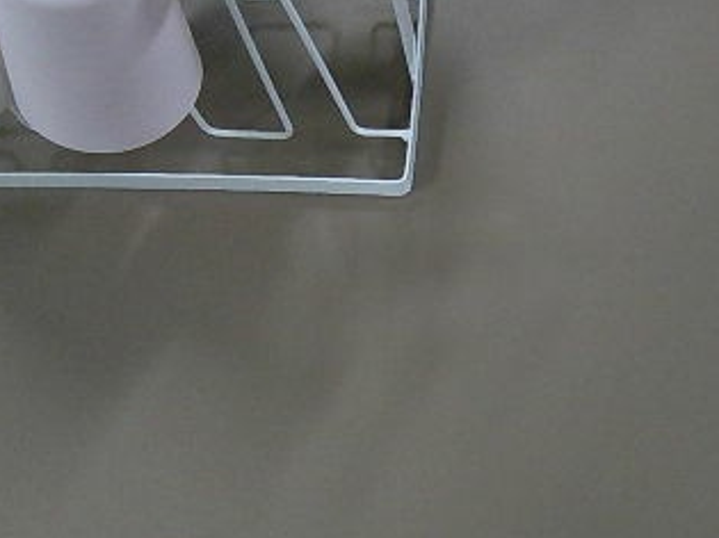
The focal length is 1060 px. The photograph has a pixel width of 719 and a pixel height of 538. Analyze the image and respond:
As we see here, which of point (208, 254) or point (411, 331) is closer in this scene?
point (411, 331)

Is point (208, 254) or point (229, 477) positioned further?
point (208, 254)

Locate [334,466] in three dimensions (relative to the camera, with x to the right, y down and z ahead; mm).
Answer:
(-11, 87, 467)

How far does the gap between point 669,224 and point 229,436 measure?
0.730 ft

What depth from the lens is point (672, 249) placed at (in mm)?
475

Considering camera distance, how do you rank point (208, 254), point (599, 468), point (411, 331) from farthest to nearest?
point (208, 254) > point (411, 331) > point (599, 468)

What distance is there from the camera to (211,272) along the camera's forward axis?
51.1 cm

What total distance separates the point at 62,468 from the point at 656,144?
310 mm

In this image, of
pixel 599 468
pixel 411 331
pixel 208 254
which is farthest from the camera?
pixel 208 254

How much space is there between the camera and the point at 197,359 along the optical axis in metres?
0.50

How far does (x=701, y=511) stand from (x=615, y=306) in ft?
0.32

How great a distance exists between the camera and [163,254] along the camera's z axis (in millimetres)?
518

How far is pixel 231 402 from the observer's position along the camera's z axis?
0.49 metres

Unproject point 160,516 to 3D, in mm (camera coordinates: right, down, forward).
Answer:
(-86, 109, 473)

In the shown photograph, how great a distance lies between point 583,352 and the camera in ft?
1.53

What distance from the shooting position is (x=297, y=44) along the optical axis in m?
0.55

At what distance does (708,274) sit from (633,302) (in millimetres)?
37

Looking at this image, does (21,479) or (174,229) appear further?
(174,229)

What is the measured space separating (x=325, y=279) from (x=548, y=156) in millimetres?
121

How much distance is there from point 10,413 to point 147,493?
76 mm

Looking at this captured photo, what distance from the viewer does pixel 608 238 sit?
19.01 inches

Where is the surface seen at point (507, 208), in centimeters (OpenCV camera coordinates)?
(7.0, -2.9, 49.6)

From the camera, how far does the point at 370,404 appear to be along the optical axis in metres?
0.47
